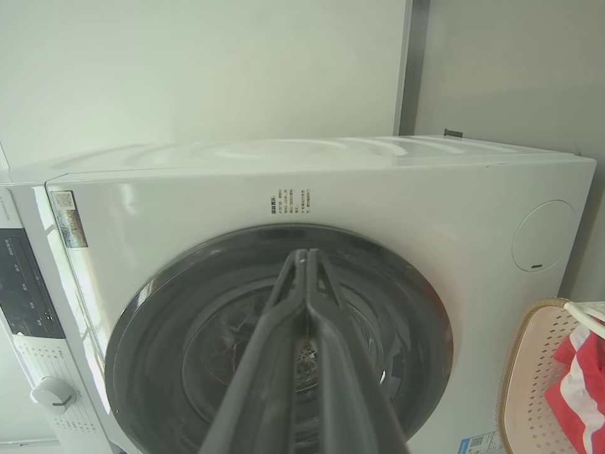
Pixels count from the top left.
In this photo, does the point at [84, 23] lie less than 150 cm from the point the shot was taken from?
Answer: Yes
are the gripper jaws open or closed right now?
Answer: The gripper looks closed, with its fingertips together.
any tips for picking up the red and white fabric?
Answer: Pinch a loose fold gently and lift slowly so it doesn't snag on the container's edge.
Compare the depth of the point at [370, 66] and the point at [463, 205]; which is closer to the camera?
Answer: The point at [463, 205]
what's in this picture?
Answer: A gripper points at the round door of a white front-loading appliance that looks like a washing machine turned on its side in the view, with a perforated basket holding red and white fabric at the lower right.
Of the two, the basket located at [531, 378] and the point at [338, 113], which one is farther back?
Answer: The point at [338, 113]
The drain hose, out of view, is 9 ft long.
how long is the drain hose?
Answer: 9 ft
